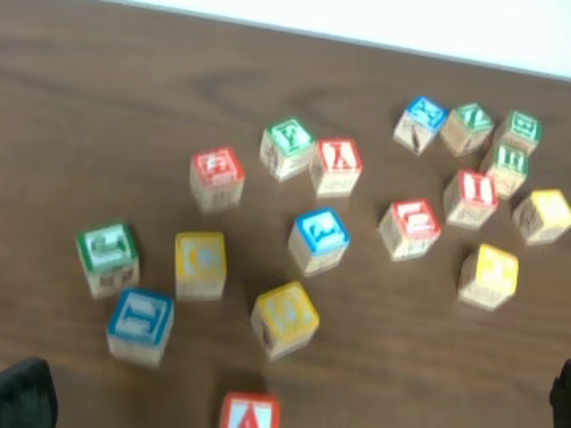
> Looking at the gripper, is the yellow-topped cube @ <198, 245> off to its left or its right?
Pretty sure it's left.
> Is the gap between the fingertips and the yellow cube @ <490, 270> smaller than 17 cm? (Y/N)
N
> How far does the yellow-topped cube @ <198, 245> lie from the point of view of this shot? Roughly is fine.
Depth: 32 cm.
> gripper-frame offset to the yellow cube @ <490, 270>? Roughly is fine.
Shift 13 cm right, 13 cm down and 23 cm forward.
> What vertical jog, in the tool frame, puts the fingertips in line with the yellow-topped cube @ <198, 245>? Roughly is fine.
You'd move 9 cm down.
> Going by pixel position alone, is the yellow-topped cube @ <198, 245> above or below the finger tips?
In the frame, the yellow-topped cube @ <198, 245> is above the finger tips.
